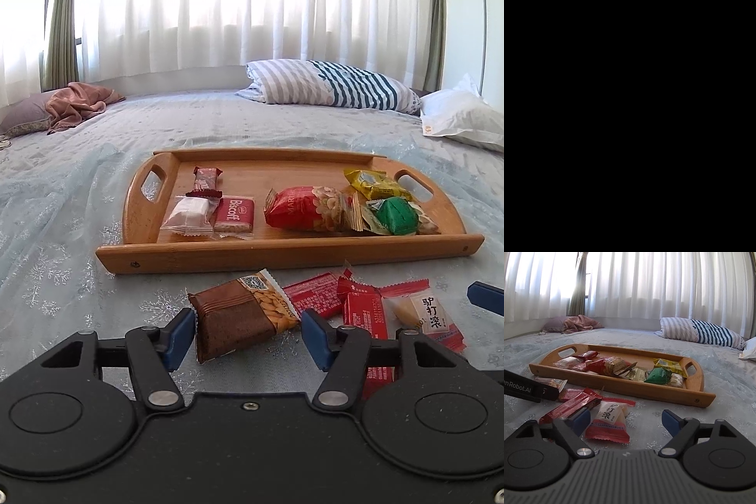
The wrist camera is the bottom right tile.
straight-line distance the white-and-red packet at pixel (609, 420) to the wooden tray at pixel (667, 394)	10.9 cm
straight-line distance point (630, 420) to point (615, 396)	6.1 cm
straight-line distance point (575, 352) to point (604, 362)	19.0 cm
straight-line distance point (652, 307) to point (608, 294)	57.3 cm
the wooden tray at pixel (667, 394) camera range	21.5 cm
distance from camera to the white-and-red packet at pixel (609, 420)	14.1 cm
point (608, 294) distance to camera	156.7 cm
